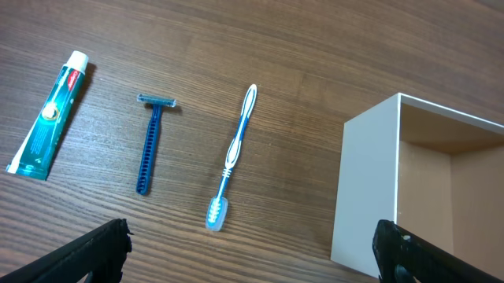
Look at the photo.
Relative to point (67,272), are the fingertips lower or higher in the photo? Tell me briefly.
The fingertips are higher in the photo.
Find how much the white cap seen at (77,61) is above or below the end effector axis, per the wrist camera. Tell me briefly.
3 cm up in the tool frame.
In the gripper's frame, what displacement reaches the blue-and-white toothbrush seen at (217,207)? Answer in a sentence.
The gripper should go 4 cm left, 11 cm down and 15 cm forward.
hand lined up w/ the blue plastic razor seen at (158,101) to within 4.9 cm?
no
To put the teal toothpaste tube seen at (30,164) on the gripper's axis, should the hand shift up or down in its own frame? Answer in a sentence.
To aim directly at the teal toothpaste tube seen at (30,164), the end effector must shift, in its own frame, down.
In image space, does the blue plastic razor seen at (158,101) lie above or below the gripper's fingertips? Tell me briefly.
In the photo, the blue plastic razor seen at (158,101) is above the gripper's fingertips.
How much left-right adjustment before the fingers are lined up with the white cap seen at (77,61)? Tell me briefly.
Maybe 19 cm left.
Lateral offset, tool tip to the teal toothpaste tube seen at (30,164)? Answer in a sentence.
My estimate is 23 cm left.
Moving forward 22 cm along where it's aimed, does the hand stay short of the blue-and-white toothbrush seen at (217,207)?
no
